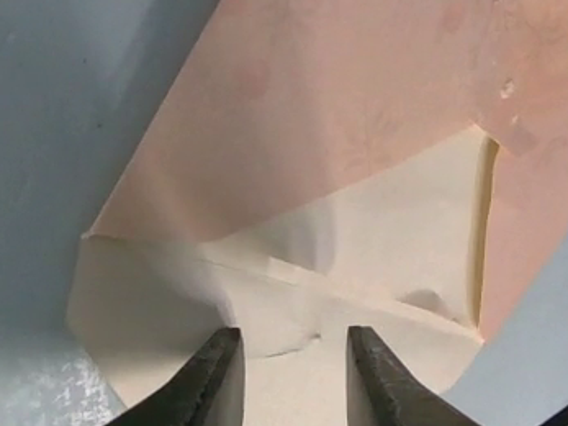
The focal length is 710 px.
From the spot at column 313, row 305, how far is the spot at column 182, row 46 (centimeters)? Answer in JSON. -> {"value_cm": 7.5}
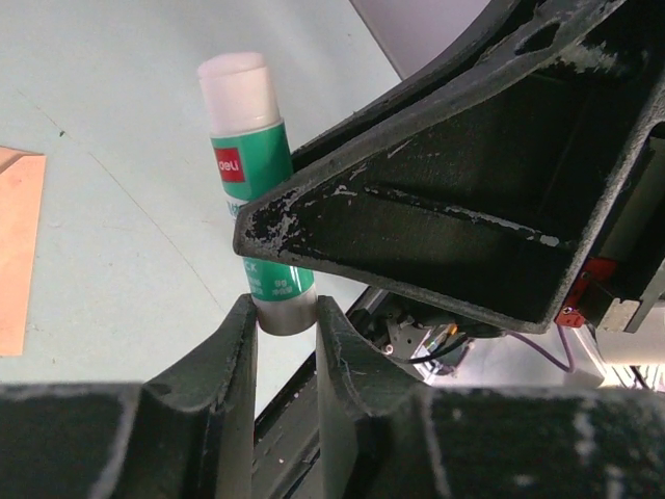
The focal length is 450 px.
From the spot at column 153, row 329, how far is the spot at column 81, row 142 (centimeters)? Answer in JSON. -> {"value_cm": 17.3}
